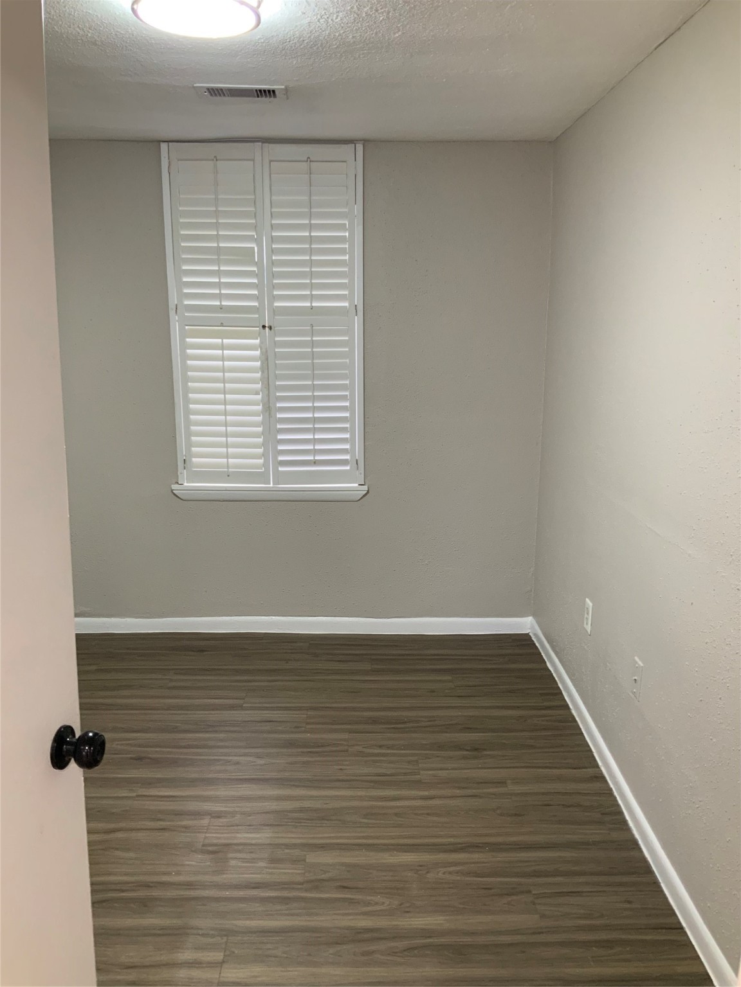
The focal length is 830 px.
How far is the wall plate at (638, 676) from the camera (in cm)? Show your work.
Edges: (639, 658), (635, 699)
Actual size ≈ 12.6 cm
Size in pixels = √((639 - 635)² + (699 - 658)²) = 41 px
Depth = focal length · actual size / size in pixels = 830 · 12.6 / 41 = 255.1 cm
